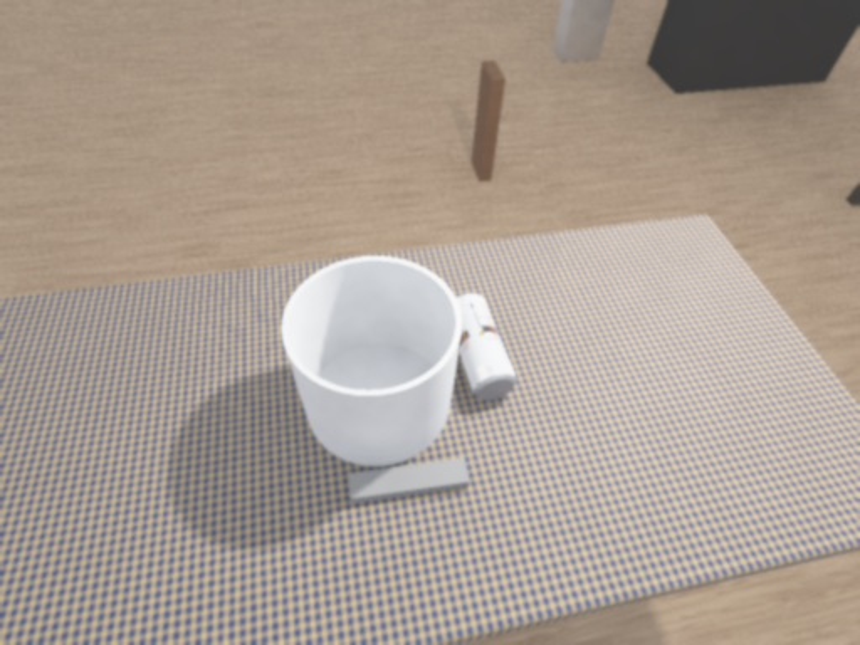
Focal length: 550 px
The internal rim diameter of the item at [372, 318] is 167 millimeters.
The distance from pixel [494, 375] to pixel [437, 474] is 127 millimeters.
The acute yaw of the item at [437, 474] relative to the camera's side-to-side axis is 9°.
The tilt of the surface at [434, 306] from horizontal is 90°.
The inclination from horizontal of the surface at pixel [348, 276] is 90°.
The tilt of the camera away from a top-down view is 39°.
